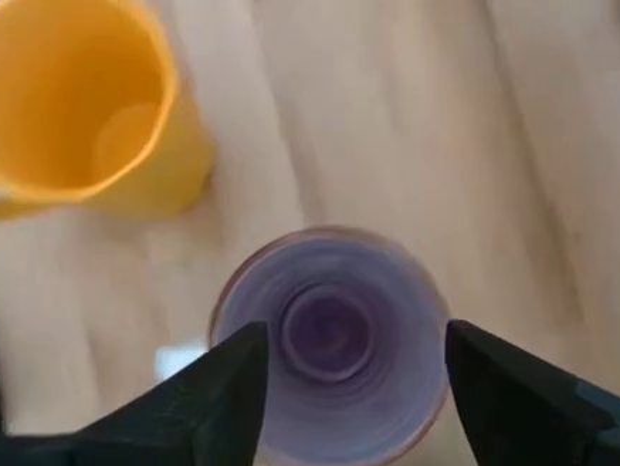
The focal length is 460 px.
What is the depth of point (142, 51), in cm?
19.5
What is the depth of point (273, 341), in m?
0.163
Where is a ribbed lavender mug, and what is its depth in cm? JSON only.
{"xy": [342, 296], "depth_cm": 16.3}
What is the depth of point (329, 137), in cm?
26.7
